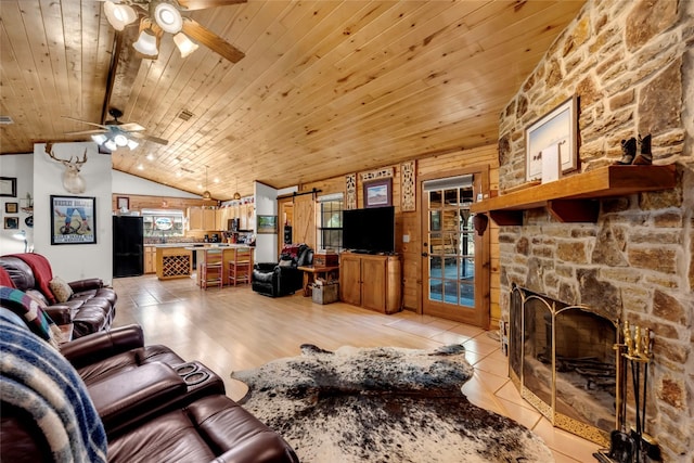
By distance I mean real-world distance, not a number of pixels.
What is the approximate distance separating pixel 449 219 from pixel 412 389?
8.42 ft

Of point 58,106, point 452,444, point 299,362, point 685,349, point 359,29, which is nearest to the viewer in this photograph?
point 685,349

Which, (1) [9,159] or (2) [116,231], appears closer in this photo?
(1) [9,159]

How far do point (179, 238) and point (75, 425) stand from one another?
10.5 meters

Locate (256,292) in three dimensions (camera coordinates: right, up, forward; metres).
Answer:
(-1.84, -1.23, 6.00)

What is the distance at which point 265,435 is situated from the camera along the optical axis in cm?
94

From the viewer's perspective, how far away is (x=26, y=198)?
5223 mm

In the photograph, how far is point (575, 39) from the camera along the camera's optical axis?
6.39 feet

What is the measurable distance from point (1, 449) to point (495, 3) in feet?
9.17

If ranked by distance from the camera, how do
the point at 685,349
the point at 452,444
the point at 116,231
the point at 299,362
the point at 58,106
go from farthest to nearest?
the point at 116,231 > the point at 58,106 > the point at 299,362 > the point at 452,444 > the point at 685,349

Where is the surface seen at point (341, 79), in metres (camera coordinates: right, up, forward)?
(-0.06, 1.50, 2.92)

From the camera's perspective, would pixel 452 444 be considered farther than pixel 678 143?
Yes

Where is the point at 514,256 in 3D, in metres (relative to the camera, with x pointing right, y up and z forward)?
(1.53, -0.23, 2.71)

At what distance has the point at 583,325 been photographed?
2232mm

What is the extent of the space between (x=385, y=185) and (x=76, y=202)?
5.26m

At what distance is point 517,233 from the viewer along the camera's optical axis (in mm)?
2664

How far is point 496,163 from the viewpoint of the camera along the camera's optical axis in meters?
3.70

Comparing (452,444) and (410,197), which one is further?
(410,197)

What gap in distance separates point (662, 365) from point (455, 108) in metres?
2.63

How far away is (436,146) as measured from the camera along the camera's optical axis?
4051mm

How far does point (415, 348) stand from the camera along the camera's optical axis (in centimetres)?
320

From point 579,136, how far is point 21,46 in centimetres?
448

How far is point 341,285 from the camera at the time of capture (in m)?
5.28
